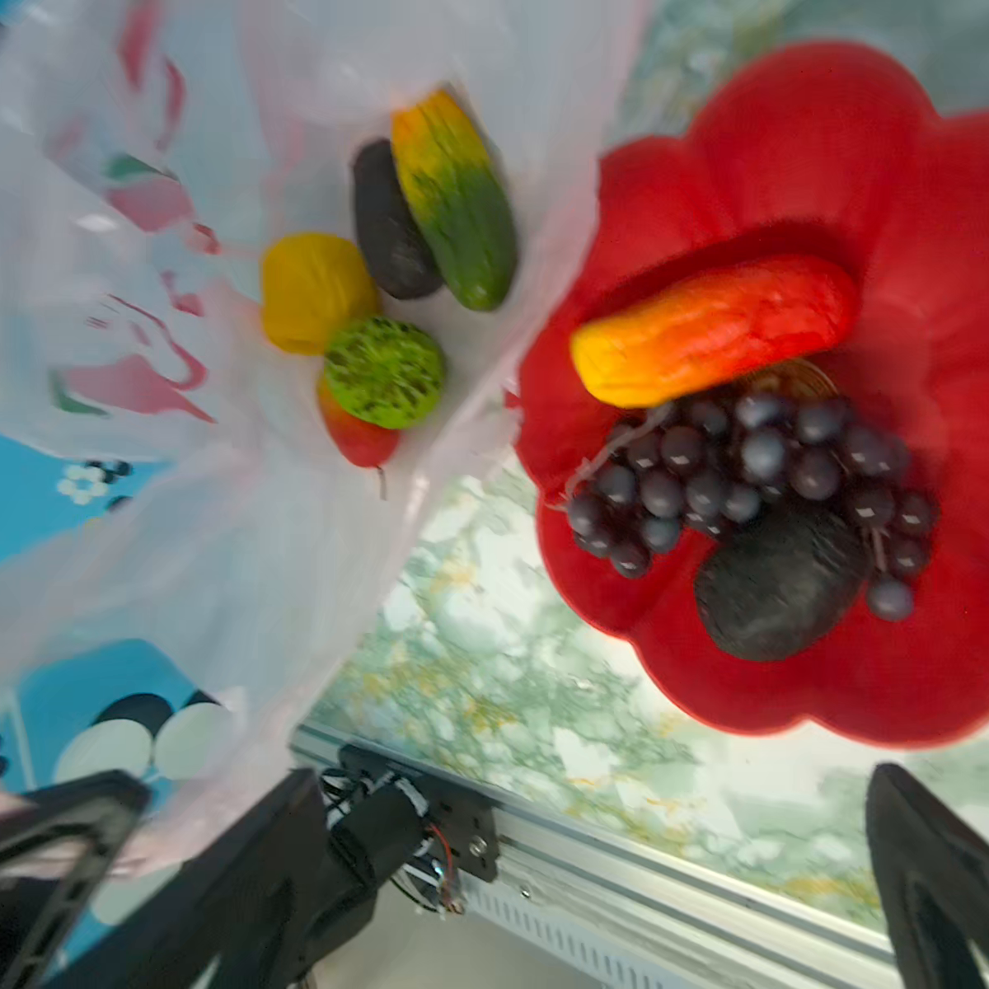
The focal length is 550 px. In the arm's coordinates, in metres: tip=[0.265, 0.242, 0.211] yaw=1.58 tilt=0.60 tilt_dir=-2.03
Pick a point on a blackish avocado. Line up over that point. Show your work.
Blackish avocado: at (781, 578)
Going straight down, the gripper lands at: (777, 552)
Offset right in the image ≈ 0.002 m
Offset up in the image ≈ -0.009 m
Image right, in the arm's axes = (cos(yaw), sin(yaw)) = (cos(1.58), sin(1.58)) = (-0.009, 1.000)
Image up, in the arm's axes = (-sin(yaw), cos(yaw)) = (-1.000, -0.009)
Move = offset right × image right + offset up × image up = 0.002 × (-0.009, 1.000) + (-0.009) × (-1.000, -0.009) = (0.009, 0.002) m
New position = tip + move = (0.265, 0.242) + (0.009, 0.002) = (0.274, 0.244) m
Distance to move = √(0.009² + 0.002²) = 0.009 m
Lined up already (within 0.02 m)? 0.009 < 0.02, so yes
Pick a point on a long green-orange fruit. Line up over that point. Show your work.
Long green-orange fruit: at (446, 173)
Going straight down, the gripper lands at: (777, 552)
Offset right in the image ≈ -0.183 m
Offset up in the image ≈ 0.158 m
Image right, in the arm's axes = (cos(yaw), sin(yaw)) = (cos(1.58), sin(1.58)) = (-0.009, 1.000)
Image up, in the arm's axes = (-sin(yaw), cos(yaw)) = (-1.000, -0.009)
Move = offset right × image right + offset up × image up = -0.183 × (-0.009, 1.000) + 0.158 × (-1.000, -0.009) = (-0.156, -0.184) m
New position = tip + move = (0.265, 0.242) + (-0.156, -0.184) = (0.109, 0.058) m
Distance to move = √((-0.156)² + (-0.184)²) = 0.241 m
Lined up already (within 0.02 m)? 0.241 ≥ 0.02, so no
